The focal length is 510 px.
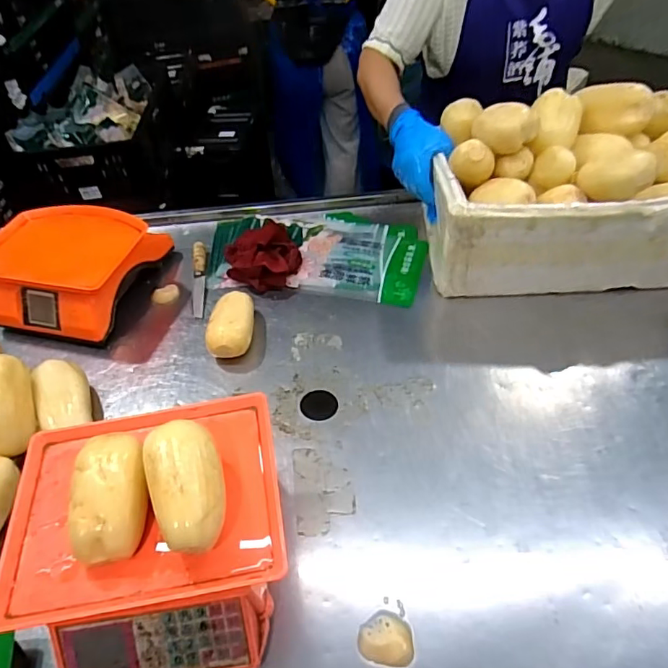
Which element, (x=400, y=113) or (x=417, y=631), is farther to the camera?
(x=400, y=113)

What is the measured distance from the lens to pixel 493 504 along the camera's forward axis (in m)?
0.68

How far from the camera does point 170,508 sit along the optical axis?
487 millimetres

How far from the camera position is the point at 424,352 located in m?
0.89

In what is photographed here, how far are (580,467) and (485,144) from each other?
0.54 m

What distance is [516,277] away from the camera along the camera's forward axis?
914 mm

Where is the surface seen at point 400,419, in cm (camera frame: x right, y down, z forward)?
(9.9, 13.1, 77.5)

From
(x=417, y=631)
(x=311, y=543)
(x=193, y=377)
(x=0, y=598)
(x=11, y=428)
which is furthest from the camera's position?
(x=193, y=377)

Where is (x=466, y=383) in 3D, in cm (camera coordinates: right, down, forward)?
(20.8, 8.0, 82.5)

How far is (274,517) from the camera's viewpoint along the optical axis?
537 mm

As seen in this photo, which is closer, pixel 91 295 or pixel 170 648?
pixel 170 648

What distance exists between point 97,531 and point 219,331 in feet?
1.35

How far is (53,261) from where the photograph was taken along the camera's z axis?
92.1cm

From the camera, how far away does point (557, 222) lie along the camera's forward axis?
0.84 m

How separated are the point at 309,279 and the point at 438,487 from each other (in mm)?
491

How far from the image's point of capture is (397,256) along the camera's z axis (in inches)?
41.87

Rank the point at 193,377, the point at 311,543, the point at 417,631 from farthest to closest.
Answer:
1. the point at 193,377
2. the point at 311,543
3. the point at 417,631

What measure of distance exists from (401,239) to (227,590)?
0.80 m

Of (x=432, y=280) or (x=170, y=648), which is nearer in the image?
(x=170, y=648)

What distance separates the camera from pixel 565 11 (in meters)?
1.11

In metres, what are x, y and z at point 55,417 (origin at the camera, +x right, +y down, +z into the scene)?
(-0.415, 0.124, 0.741)

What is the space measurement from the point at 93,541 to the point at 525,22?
1223 mm

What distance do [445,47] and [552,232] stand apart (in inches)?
21.89
